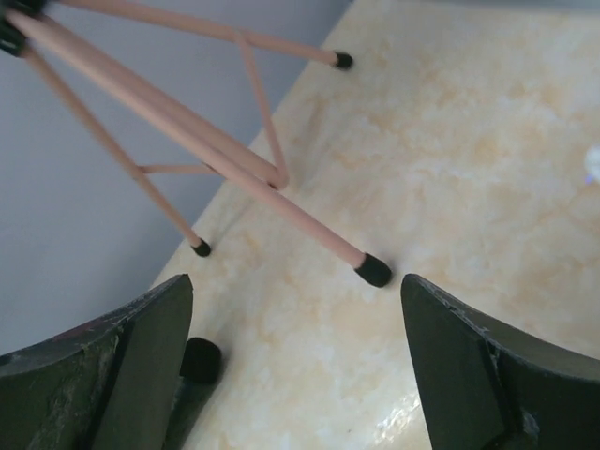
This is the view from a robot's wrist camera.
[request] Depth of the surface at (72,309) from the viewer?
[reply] It's about 66.4cm away.
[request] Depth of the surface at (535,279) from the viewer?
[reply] It's about 24.5cm away.
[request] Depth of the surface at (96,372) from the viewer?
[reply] It's about 8.0cm away.
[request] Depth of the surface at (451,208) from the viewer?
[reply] It's about 30.9cm away.
